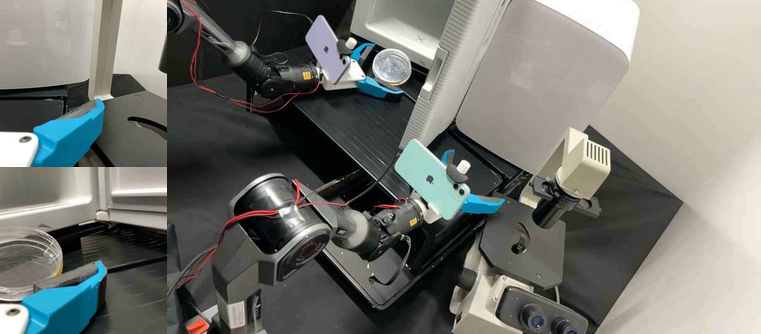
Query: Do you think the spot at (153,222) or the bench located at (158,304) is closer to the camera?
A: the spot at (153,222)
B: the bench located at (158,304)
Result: B
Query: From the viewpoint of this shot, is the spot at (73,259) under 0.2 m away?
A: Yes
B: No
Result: B
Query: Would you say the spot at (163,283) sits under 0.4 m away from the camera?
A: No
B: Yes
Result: B
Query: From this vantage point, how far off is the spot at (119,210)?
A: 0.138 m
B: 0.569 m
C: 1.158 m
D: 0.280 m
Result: D
